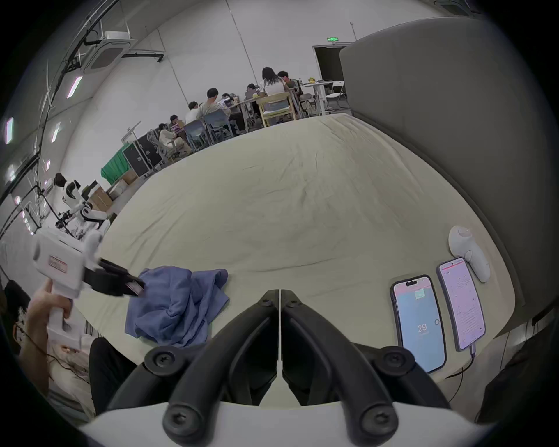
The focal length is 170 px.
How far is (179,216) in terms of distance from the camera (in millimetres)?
552

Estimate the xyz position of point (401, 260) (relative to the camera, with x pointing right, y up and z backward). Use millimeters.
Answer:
(222, -66, -244)

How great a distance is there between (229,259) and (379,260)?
0.999 ft

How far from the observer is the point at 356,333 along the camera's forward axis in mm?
193

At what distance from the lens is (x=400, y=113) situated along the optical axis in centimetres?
44.9

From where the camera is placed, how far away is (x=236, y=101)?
3225 millimetres

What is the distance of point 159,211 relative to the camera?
659mm

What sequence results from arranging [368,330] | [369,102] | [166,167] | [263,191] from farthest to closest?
[166,167]
[369,102]
[263,191]
[368,330]

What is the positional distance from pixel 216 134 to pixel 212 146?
227.4 cm

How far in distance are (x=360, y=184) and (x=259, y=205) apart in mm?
284

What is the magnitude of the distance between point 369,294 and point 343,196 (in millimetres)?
250

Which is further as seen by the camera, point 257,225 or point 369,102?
point 369,102

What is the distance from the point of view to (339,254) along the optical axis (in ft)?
0.961

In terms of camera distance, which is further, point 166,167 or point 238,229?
point 166,167

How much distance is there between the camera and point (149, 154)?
392.8cm

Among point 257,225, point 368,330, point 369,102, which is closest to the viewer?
point 368,330

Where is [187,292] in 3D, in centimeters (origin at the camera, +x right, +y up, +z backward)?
(-16.8, -12.5, -25.8)

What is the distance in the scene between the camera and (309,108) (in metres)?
3.242

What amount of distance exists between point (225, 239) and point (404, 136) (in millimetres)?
767

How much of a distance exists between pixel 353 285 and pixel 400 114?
68.9 cm

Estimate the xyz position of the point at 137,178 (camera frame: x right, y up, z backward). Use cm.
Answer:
(-616.9, 195.9, -528.9)

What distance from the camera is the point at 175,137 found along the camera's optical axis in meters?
3.162

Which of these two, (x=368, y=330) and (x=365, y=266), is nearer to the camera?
(x=368, y=330)
